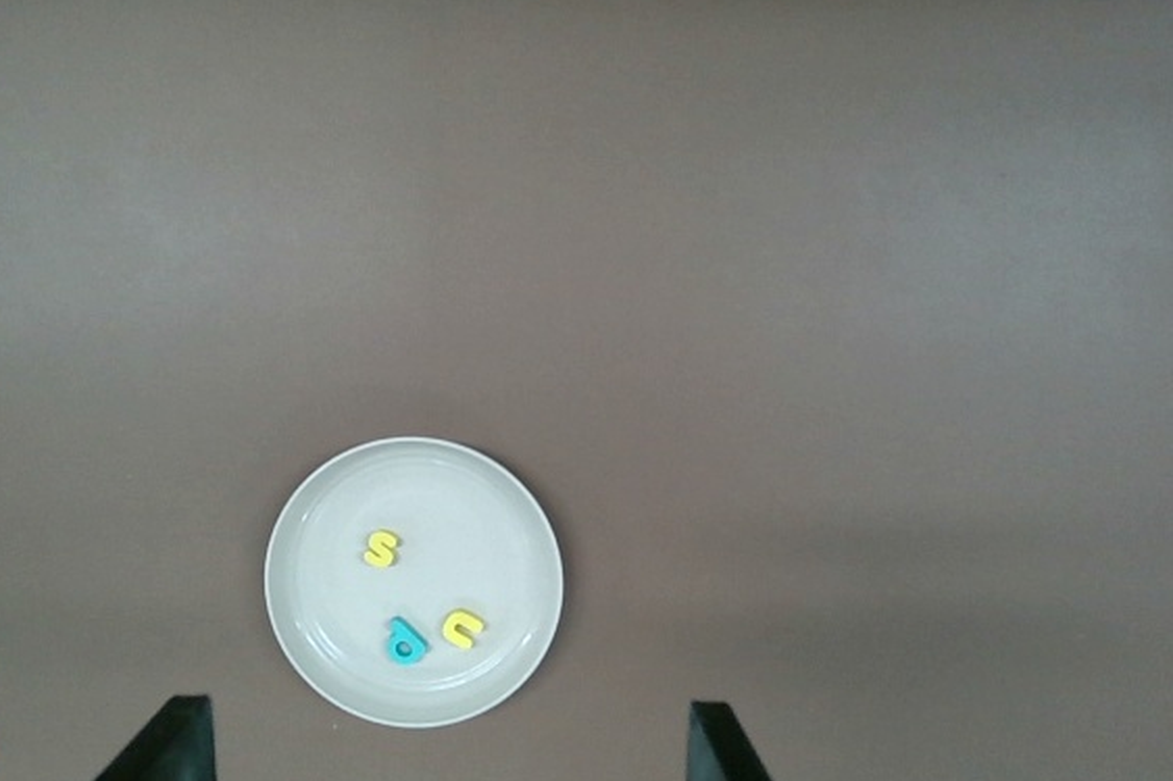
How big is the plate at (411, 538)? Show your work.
Real size ≈ 19.7 cm
Opposite edges: (265, 582), (561, 582)
Apparent size = 561 − 265 = 296 px
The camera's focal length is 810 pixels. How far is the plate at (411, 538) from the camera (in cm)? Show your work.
Depth = focal length × real size / apparent size = 810 × 19.7 / 296 = 53.9 cm
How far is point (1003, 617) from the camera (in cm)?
54.3
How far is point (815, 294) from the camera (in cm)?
52.5
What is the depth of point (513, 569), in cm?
54.6
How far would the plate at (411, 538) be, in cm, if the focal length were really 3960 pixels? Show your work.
Depth = focal length × real size / apparent size = 3960 × 19.7 / 296 = 263.6 cm
